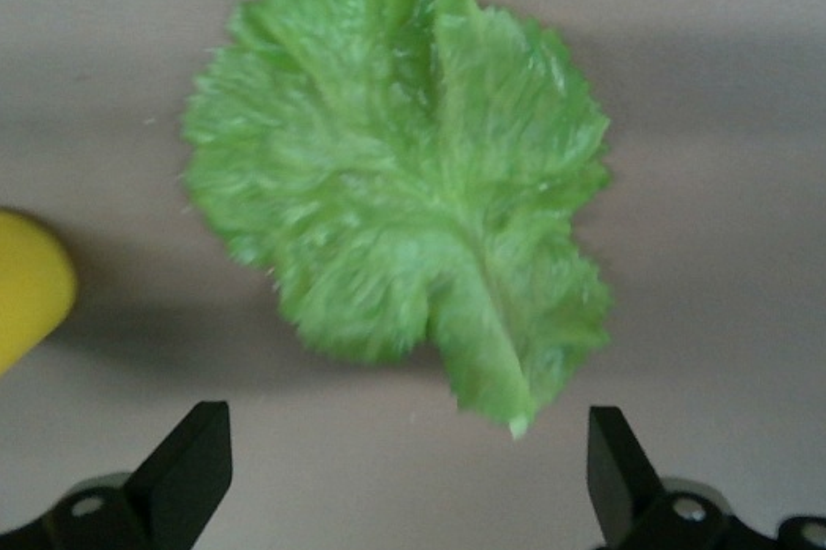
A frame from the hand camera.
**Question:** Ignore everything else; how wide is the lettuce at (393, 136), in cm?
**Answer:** 14.1 centimetres.

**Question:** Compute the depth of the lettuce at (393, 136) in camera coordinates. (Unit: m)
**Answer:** 0.171 metres.

